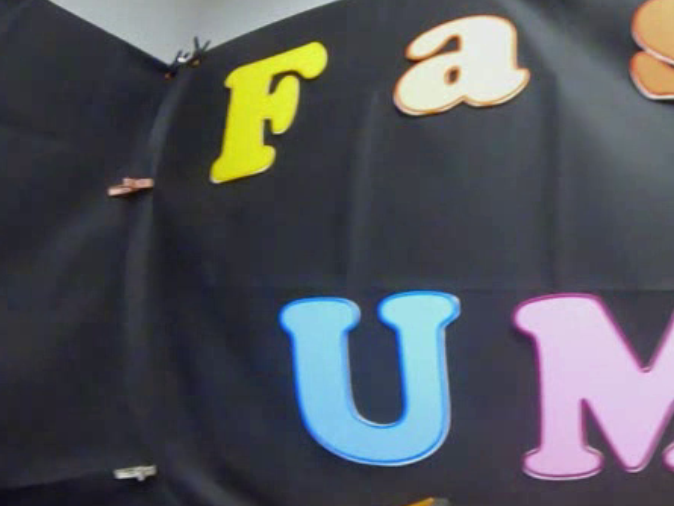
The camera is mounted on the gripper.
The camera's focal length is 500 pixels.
Seen from the camera, pixel column 524, row 491 lies at a depth of 613 millimetres.
Seen from the camera, pixel column 362, row 426 lies at a depth of 782 millimetres.
Seen from the camera, pixel column 305, row 71 lies at a depth of 985 millimetres.
Seen from the camera, pixel column 594, row 211 lies at a depth of 610 millimetres.
Seen from the camera, pixel column 670, row 468 lies at a depth of 495 millimetres.
Seen from the camera, pixel column 427, row 423 lies at a depth of 713 millimetres.
Pixel column 234, row 491 appears at a camera distance of 1002 millimetres.
